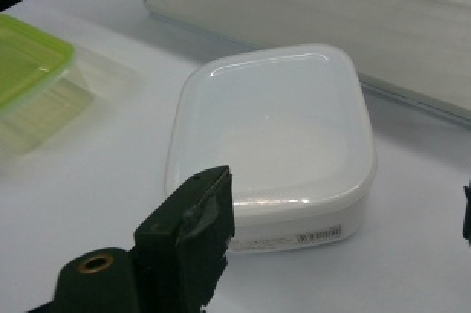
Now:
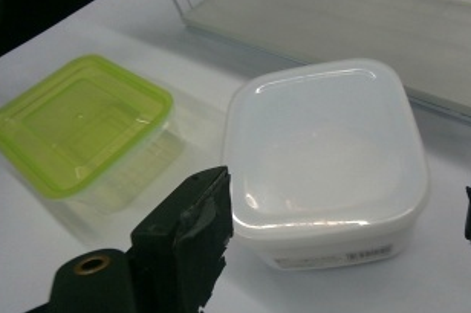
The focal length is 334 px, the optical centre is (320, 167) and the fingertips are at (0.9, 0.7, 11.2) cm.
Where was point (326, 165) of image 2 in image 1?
[276, 145]
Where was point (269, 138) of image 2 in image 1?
[221, 119]
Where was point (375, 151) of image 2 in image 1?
[324, 132]
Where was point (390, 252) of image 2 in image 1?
[341, 234]
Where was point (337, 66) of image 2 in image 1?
[291, 51]
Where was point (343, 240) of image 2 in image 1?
[290, 218]
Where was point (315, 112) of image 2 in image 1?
[268, 95]
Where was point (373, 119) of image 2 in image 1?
[324, 102]
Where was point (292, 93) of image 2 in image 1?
[246, 77]
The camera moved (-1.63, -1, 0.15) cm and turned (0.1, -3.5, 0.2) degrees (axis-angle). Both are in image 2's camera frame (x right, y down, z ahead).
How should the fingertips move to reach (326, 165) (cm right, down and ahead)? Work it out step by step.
Match in image 1: (276, 145)
Lens distortion: small
Corrected for the turn = (276, 145) rotated by (-0.1, 3.5, -0.2) degrees = (297, 146)
Disparity in x = 297 - 326 = -29 px
Pixels from centre = 297 - 320 = -23 px
Depth = (focal length · move right - pixels from centre · move ahead) / disparity = (334 · (-1.63) - (-23) · 0.15) / (-29) = (-544.42 - (-3.45)) / (-29) = -540.97 / (-29) = 18.7 cm
Right of the camera = (x - centre x) · depth / focal length = (326 - 320) · 18.7 / 334 = 0.3 cm
Down from the camera = (y - centre y) · depth / focal length = (165 - 167) · 18.7 / 334 = -0.1 cm
From the fingertips = (right, down, depth) - fingertips = (0.3, -0.1, 18.7) - (0.9, 0.7, 11.2) = (-0.6, -0.8, 7.5) cm
If I closed now, would that point be between the fingertips? no
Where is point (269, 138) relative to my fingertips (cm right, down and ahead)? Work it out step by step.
Match in image 1: (221, 119)
Lens distortion: small
Corrected for the turn = (221, 119) rotated by (-0.1, 3.5, -0.2) degrees = (243, 121)
Disparity in x = 243 - 269 = -26 px
Pixels from centre = 243 - 320 = -77 px
Depth = (focal length · move right - pixels from centre · move ahead) / disparity = (334 · (-1.63) - (-77) · 0.15) / (-26) = (-544.42 - (-11.55)) / (-26) = -532.87 / (-26) = 20.5 cm
Right of the camera = (x - centre x) · depth / focal length = (269 - 320) · 20.5 / 334 = -3.1 cm
Down from the camera = (y - centre y) · depth / focal length = (138 - 167) · 20.5 / 334 = -1.8 cm
From the fingertips = (right, down, depth) - fingertips = (-3.1, -1.8, 20.5) - (0.9, 0.7, 11.2) = (-4.0, -2.5, 9.3) cm
If I closed now, would that point be between the fingertips? no
